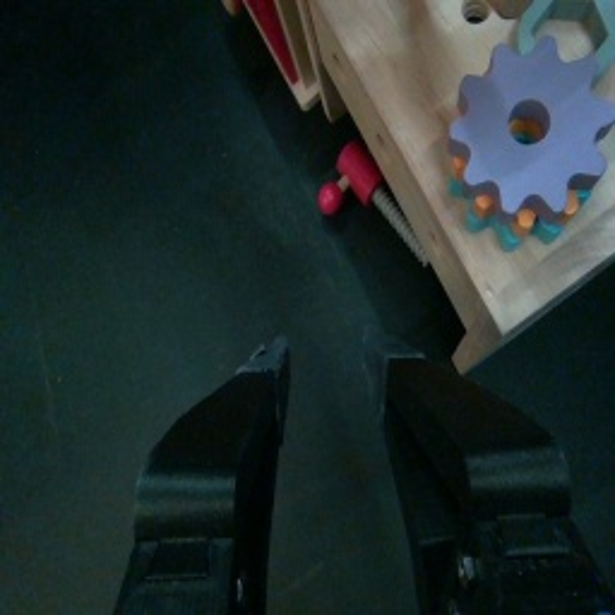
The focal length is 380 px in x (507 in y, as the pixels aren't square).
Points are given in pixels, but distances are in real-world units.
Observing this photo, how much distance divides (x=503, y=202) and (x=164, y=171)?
332mm

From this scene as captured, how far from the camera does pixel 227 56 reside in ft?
1.268

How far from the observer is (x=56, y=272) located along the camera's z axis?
389 mm

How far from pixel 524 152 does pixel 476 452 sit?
9.9cm

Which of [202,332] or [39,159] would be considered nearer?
[202,332]

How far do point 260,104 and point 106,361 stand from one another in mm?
230

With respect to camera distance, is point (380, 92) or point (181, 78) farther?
point (181, 78)

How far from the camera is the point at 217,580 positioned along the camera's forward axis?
6.7 centimetres

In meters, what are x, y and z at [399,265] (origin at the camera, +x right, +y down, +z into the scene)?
(0.070, -0.024, 0.284)

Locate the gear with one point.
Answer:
[529, 126]

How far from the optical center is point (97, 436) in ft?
1.082

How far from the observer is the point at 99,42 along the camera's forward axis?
454 mm

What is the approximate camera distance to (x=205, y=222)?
34.7cm

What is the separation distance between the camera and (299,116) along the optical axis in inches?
13.49

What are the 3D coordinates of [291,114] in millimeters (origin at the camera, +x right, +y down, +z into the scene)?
(-14, -134, 345)

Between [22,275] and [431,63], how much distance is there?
1.419ft

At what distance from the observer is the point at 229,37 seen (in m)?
0.392

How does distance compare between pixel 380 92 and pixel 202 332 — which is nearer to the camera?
pixel 380 92
